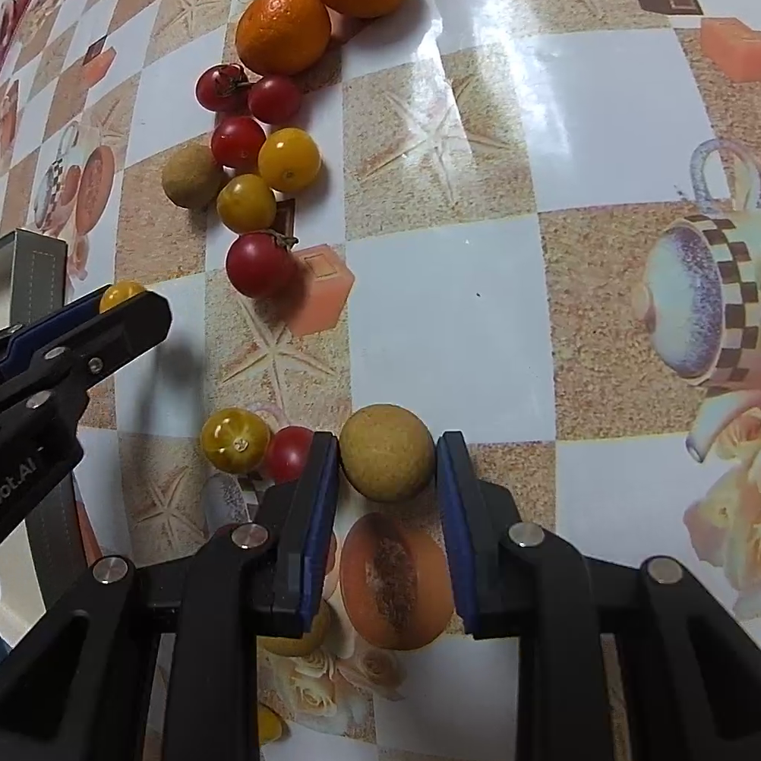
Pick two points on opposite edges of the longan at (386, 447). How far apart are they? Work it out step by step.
Actual size ≈ 2.5 cm
Edges: (386, 404), (386, 502)
Size in the image = 502 − 404 = 98 px
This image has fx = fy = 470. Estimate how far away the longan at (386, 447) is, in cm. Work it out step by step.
Distance = focal length × actual size / size in the image = 470 × 2.5 / 98 = 12.0 cm
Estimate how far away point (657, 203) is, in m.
0.116
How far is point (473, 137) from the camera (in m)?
0.139
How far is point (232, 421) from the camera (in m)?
0.146
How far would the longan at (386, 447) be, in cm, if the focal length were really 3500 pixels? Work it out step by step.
Distance = focal length × actual size / size in the image = 3500 × 2.5 / 98 = 89.3 cm
